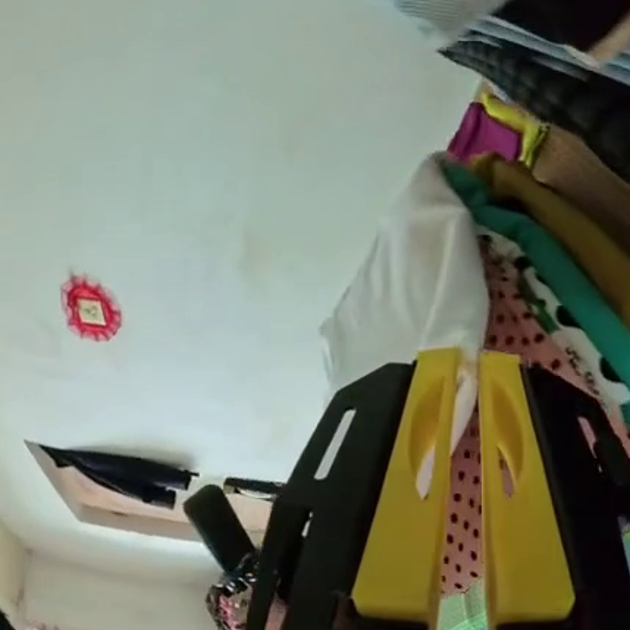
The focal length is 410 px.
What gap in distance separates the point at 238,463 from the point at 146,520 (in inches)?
53.31

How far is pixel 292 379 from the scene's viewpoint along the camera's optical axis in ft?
6.018

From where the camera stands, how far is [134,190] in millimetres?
1243

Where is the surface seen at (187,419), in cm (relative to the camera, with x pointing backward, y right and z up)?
(-197.9, -63.8, -47.8)

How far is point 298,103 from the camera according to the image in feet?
3.594

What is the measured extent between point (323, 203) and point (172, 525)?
2810 millimetres

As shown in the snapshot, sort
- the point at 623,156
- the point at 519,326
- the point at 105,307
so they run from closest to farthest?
the point at 623,156 < the point at 519,326 < the point at 105,307

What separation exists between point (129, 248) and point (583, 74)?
1410 mm

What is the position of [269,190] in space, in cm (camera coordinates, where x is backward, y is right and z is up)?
(-126.3, -15.1, 37.5)

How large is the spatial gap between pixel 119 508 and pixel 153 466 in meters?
1.038

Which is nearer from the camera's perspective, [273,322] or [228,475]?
[273,322]

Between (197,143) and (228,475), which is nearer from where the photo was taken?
(197,143)

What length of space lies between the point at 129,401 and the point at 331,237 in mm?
1225

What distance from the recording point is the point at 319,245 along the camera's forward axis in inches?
55.35

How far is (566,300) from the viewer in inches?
11.33

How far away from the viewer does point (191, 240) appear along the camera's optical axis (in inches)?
53.67

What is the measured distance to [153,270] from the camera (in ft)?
4.695

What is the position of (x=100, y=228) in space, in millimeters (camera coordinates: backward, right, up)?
(-1321, -722, 289)

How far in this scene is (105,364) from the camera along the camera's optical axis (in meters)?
1.721

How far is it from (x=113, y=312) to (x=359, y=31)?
1.239 metres

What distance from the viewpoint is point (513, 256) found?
1.193ft

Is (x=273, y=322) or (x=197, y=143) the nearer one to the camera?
(x=197, y=143)

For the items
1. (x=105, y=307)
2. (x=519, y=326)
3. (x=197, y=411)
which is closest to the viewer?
(x=519, y=326)
